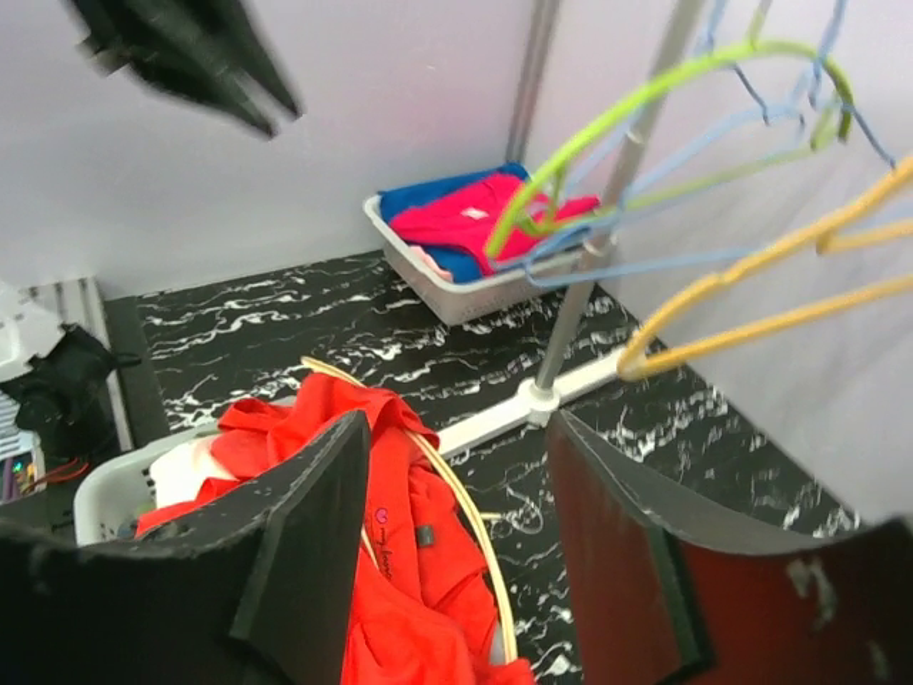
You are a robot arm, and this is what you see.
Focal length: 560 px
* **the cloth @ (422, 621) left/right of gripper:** left
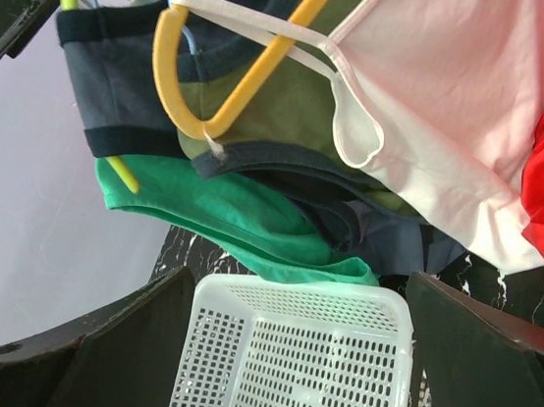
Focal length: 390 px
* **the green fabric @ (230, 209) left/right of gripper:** left
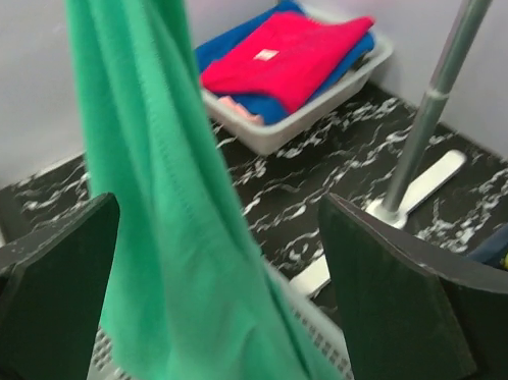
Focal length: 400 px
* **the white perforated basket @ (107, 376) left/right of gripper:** left
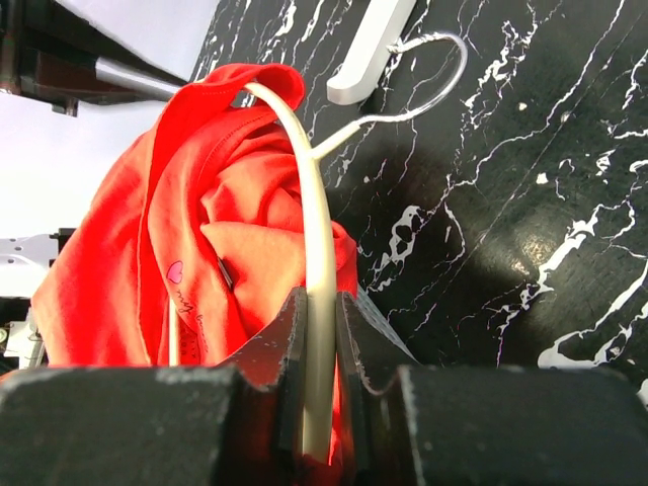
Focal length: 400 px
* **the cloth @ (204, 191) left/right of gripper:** left
